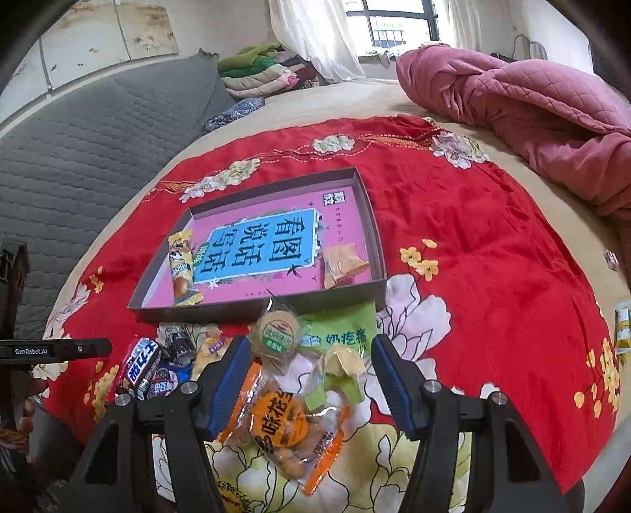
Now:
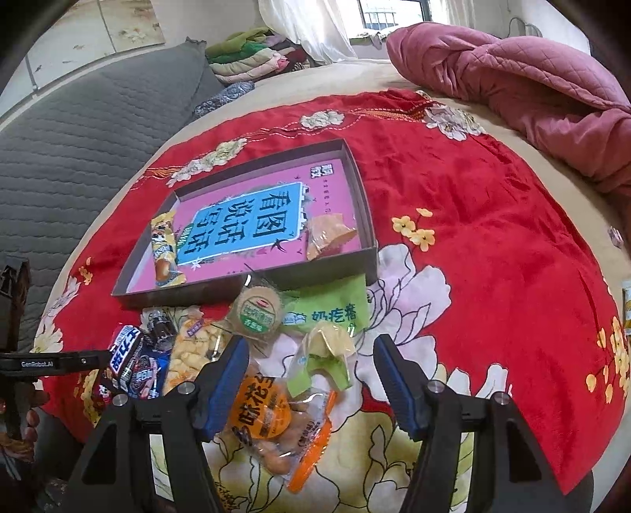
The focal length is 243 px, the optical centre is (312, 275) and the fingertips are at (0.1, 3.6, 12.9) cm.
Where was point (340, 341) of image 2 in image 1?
[352, 361]
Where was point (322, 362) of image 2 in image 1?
[336, 380]
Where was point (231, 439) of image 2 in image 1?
[249, 447]
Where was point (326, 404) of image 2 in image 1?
[339, 417]
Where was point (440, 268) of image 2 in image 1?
[442, 297]
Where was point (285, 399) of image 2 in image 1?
[302, 412]
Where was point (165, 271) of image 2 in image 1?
[183, 289]
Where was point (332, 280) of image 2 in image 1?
[344, 307]
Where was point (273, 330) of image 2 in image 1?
[291, 350]
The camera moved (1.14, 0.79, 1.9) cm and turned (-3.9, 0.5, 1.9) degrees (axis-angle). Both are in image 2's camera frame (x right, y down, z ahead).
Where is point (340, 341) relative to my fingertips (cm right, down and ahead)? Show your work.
In image 1: (352, 361)
Lens distortion: too large to triangulate
Estimated depth ≈ 14.2 cm
Right of the camera = (x - centre x) × depth / focal length = (340 - 312) × 14.2 / 243 = 1.6 cm
Down from the camera = (y - centre y) × depth / focal length = (341 - 275) × 14.2 / 243 = 3.9 cm
From the fingertips = (right, down, depth) - fingertips = (1.6, 3.9, 14.2) - (0.1, 3.6, 12.9) = (1.5, 0.3, 1.3) cm
Between the fingers? maybe
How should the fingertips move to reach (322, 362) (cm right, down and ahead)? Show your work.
In image 1: (336, 380)
Lens distortion: too large to triangulate
Estimated depth ≈ 14.1 cm
Right of the camera ≈ 0.6 cm
Down from the camera ≈ 5.3 cm
From the fingertips = (right, down, depth) - fingertips = (0.6, 5.3, 14.1) - (0.1, 3.6, 12.9) = (0.5, 1.7, 1.2) cm
Between the fingers? no
